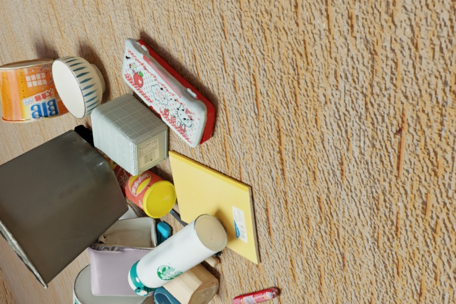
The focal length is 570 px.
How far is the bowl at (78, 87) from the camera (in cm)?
107.7
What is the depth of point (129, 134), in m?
0.938
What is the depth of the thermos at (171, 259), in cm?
98.5
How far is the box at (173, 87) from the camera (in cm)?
86.7
